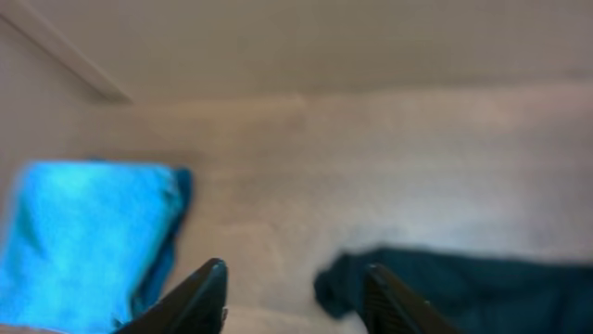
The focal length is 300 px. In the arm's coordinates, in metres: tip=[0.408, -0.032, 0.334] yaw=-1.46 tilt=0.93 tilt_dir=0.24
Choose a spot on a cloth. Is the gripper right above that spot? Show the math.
Cloth: pixel (497, 296)
Where the gripper would land: (340, 307)
Gap right in the picture ≈ 0.189 m
Gap up in the picture ≈ 0.011 m
Picture right, in the arm's axes = (cos(yaw), sin(yaw)) = (cos(-1.46), sin(-1.46)) = (0.111, -0.994)
Picture up, in the arm's axes = (-sin(yaw), cos(yaw)) = (0.994, 0.111)
Move = gap right * picture right + gap up * picture up = 0.189 * (0.111, -0.994) + 0.011 * (0.994, 0.111) = (0.032, -0.187) m
Target = tip + move = (0.408, -0.032) + (0.032, -0.187) = (0.440, -0.219) m
Length of the move = sqrt(0.032^2 + (-0.187)^2) = 0.190 m
Lined up (within 0.02 m)? 0.190 >= 0.02, so no
